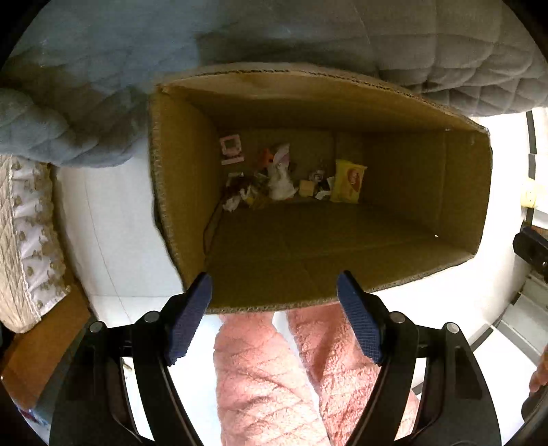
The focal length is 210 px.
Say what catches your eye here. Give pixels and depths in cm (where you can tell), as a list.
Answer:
- grey quilt (308, 38)
- open cardboard box (462, 192)
- yellow packet (349, 182): 51.3 cm
- trash (281, 178): 48.0 cm

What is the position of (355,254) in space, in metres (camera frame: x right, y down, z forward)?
(0.098, 0.039, 0.243)

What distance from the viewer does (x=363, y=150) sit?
0.497m

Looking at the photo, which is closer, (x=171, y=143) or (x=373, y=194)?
(x=171, y=143)

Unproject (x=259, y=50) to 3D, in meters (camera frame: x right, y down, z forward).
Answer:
(-0.013, -0.144, 0.133)

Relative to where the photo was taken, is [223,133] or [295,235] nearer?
[295,235]

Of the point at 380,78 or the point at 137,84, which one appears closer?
the point at 380,78

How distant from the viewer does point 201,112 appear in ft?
0.742

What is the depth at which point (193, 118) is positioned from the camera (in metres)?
0.195

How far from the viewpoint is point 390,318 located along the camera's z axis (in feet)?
0.217

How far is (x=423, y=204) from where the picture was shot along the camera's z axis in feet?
1.064

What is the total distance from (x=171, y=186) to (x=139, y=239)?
0.481 m

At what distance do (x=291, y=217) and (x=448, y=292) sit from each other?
1.032 m

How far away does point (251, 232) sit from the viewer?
0.324m

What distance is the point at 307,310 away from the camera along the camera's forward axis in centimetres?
43.6

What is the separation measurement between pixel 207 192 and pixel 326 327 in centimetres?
33.3

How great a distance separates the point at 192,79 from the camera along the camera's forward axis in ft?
0.357

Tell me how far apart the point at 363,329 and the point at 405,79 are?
216mm
